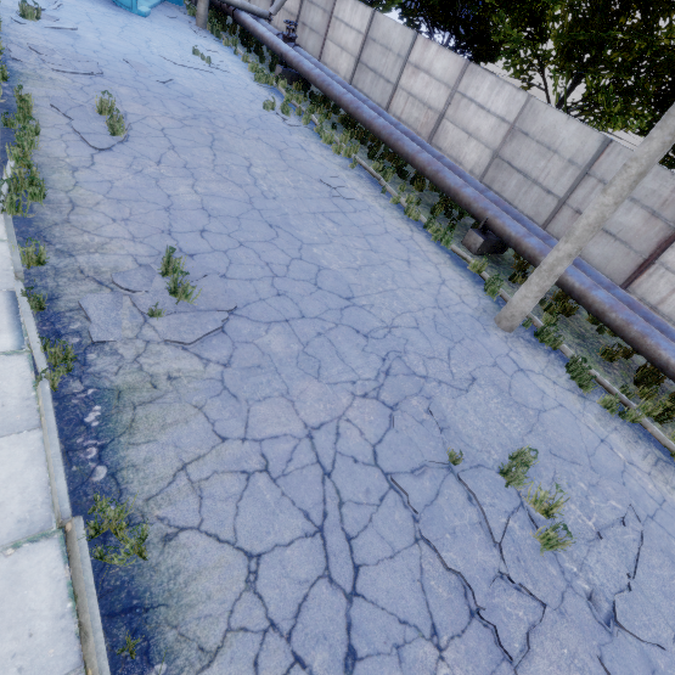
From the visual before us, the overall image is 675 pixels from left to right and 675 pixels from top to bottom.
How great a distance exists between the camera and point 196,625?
10.4 feet

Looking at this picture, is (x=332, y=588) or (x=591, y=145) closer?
(x=332, y=588)

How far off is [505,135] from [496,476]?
11.5 metres

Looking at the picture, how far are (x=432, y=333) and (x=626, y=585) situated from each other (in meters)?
4.38

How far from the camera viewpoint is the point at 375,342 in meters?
6.42

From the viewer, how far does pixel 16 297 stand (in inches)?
185

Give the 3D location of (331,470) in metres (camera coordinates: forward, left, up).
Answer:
(4.52, 0.06, -1.51)

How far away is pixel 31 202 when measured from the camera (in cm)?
591

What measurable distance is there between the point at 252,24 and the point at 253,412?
2031 cm

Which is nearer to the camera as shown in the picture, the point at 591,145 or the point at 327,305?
the point at 327,305

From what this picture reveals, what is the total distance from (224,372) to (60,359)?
168 cm

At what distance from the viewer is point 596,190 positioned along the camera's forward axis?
10.5m

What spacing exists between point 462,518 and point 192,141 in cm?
968

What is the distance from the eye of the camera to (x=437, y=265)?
9.31 meters

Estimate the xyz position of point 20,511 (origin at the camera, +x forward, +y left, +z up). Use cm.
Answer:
(329, 252, -138)

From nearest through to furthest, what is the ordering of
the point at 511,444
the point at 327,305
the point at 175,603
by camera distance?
the point at 175,603 → the point at 511,444 → the point at 327,305

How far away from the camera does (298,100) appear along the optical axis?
15.2 m

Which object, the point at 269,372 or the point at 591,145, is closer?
the point at 269,372

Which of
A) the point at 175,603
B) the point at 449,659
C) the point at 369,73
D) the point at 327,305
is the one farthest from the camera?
the point at 369,73

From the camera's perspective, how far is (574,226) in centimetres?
676

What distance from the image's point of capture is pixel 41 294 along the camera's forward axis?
15.3 ft

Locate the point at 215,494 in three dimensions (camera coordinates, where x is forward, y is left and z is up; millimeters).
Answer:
(3916, 1177, -1526)

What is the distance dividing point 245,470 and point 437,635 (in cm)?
241
